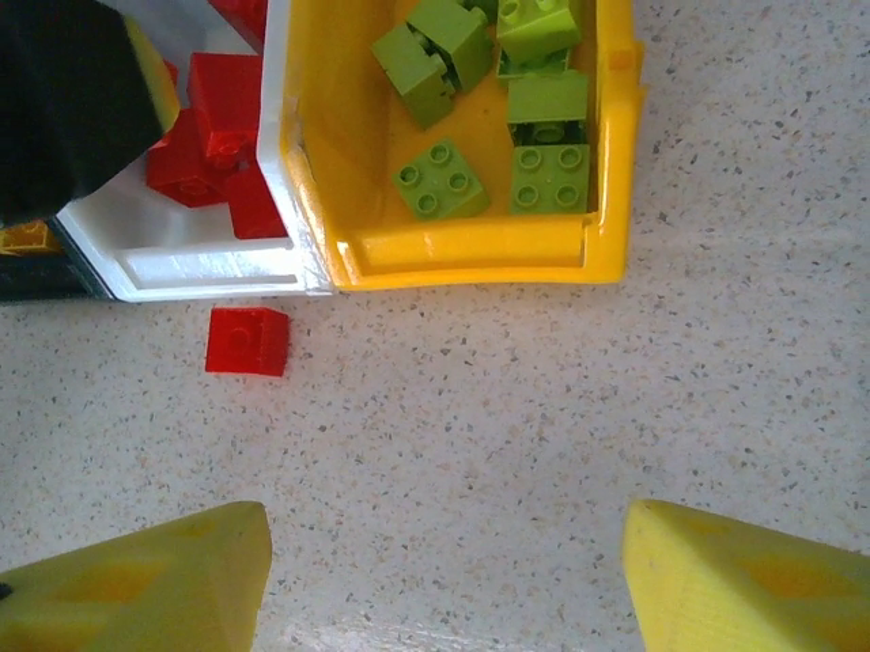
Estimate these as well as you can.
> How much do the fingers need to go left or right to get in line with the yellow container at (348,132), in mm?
left 39 mm
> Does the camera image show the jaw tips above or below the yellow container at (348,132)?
below
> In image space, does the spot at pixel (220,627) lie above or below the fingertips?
below
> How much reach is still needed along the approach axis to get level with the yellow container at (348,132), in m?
0.168 m
